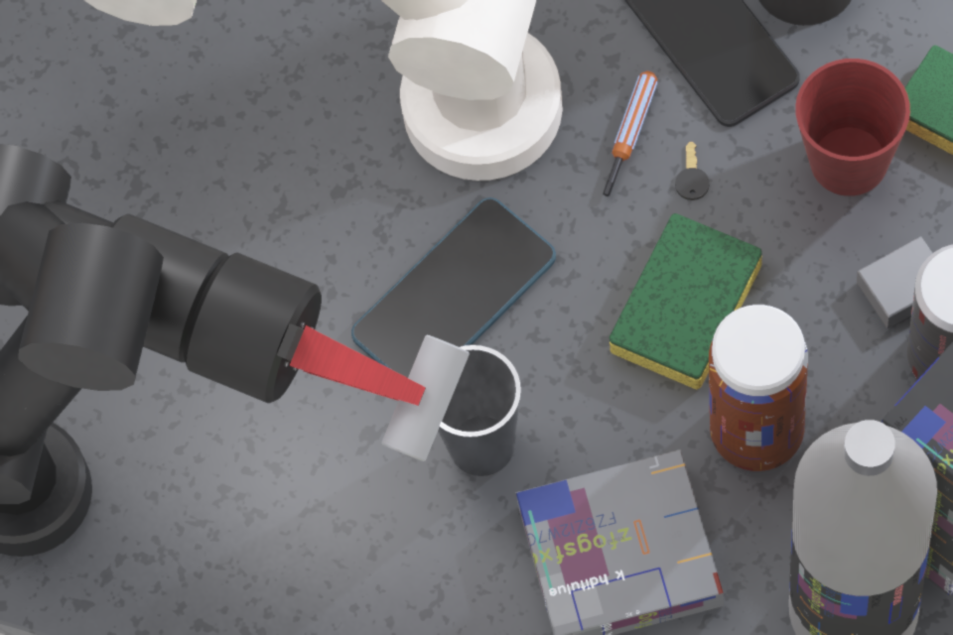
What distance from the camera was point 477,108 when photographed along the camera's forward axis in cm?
248.2

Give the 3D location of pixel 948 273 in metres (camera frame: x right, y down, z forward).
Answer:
(0.315, -0.029, 2.354)

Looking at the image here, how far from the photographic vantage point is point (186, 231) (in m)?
2.54

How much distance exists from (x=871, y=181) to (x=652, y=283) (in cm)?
17.2

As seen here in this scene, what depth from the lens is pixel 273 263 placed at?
2.52 metres

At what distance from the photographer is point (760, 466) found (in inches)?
95.43

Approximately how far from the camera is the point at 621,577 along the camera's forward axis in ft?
7.82

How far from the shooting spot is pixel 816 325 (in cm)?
247.8

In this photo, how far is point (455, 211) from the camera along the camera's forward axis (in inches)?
99.64

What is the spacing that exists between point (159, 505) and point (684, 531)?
0.37m

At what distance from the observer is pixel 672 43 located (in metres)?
2.56

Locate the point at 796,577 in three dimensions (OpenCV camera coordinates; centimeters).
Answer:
(20.8, 16.9, 229.0)

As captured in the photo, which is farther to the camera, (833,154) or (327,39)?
(327,39)

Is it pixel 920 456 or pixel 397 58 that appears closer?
pixel 920 456

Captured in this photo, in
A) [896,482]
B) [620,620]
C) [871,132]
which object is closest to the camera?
[896,482]

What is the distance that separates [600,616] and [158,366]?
372 millimetres

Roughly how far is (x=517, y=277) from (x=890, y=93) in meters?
0.29
